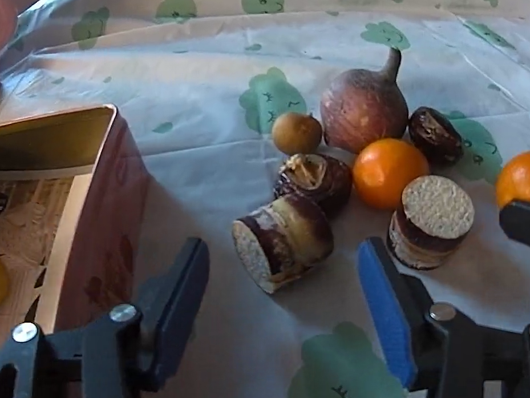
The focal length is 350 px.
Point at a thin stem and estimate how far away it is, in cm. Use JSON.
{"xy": [392, 65], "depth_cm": 17.5}
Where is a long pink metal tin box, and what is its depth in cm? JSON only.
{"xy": [9, 223], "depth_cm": 16.0}
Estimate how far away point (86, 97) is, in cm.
24.9
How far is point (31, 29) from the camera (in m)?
0.307
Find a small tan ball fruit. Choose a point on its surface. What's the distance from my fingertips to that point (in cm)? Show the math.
Where the fingertips would meet: pixel (283, 247), depth ≈ 13.1 cm
Small tan ball fruit: pixel (297, 135), depth ≈ 18.2 cm
Ahead = object depth − fingertip depth = 18.2 − 13.1 = 5.1 cm
Right of the fingertips ≈ 0.7 cm
Down from the fingertips ≈ -4.6 cm
Distance = √(ahead² + right² + down²) = √(5.1² + 0.7² + (-4.6)²) = 6.9 cm
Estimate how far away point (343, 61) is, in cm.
26.8
